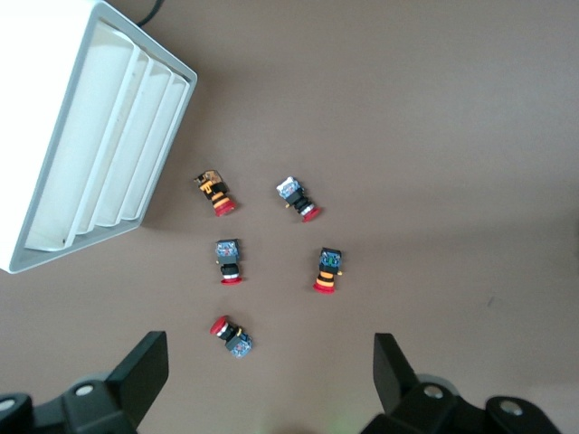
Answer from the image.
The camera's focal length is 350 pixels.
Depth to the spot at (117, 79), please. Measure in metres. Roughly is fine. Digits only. 0.38
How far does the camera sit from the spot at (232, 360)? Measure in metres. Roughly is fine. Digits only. 0.66
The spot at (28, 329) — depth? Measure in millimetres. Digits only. 667
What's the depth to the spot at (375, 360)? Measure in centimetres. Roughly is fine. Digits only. 15
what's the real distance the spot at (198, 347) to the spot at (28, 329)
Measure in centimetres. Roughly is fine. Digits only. 33
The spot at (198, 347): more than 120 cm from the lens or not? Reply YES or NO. NO
